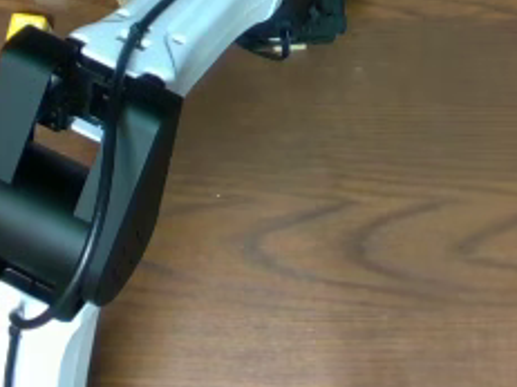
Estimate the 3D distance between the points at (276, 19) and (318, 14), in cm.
5.7
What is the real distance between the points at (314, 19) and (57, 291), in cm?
38.2
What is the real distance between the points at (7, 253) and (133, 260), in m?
0.065
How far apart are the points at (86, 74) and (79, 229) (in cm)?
7.8
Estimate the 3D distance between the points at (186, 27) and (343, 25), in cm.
30.3
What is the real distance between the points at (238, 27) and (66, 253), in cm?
18.5
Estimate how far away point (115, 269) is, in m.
0.520
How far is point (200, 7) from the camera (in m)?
0.570
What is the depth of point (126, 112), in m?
0.490
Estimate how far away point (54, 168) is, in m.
0.526
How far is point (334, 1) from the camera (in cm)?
84.5
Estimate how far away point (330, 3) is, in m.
0.844
